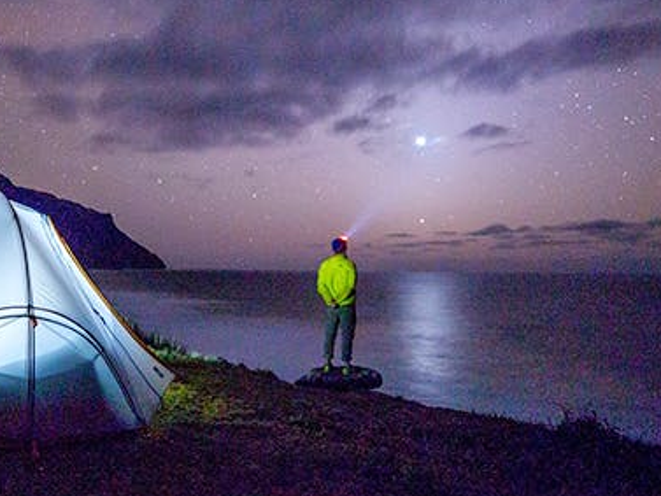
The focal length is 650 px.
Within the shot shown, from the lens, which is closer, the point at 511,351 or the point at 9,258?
the point at 9,258

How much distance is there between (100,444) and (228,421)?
1.89m

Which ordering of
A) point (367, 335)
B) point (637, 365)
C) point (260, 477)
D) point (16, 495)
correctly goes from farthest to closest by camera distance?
point (367, 335) > point (637, 365) > point (260, 477) > point (16, 495)

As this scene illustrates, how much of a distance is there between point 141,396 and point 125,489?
2.44 metres

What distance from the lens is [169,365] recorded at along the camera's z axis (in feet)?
39.7

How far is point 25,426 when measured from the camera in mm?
6659

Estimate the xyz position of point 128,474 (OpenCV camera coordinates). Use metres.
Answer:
(-1.90, 2.08, 6.14)

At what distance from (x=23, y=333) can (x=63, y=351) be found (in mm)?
497

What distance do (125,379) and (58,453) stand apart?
1376 mm

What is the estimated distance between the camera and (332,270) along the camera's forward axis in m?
13.0

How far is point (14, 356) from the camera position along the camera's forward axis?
7075 mm

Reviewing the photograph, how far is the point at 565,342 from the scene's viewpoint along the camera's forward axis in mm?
47567

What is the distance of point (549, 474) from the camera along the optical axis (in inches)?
285

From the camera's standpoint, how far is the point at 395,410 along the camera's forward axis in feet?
33.3

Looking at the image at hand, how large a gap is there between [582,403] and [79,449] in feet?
77.7

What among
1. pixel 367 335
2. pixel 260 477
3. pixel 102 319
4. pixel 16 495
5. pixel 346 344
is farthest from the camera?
pixel 367 335

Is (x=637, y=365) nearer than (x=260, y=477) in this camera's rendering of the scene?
No

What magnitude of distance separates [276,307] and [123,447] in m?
70.8

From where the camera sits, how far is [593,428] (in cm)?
904

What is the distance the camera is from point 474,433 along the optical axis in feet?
29.1

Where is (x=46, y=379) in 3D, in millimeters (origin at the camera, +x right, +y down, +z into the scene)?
(-3134, 1434, 7041)

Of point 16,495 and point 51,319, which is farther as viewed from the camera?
point 51,319

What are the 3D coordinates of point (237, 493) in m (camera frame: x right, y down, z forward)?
(-0.85, 2.14, 5.96)
